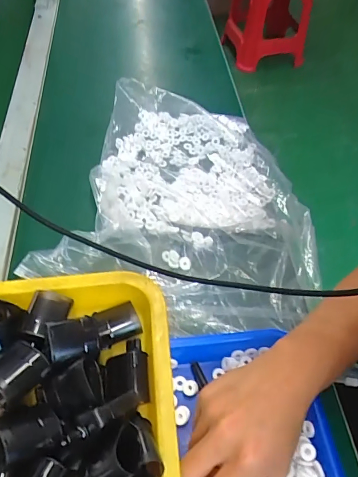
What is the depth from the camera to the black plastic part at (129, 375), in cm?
32.7
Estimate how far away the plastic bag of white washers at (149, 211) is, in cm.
48.7
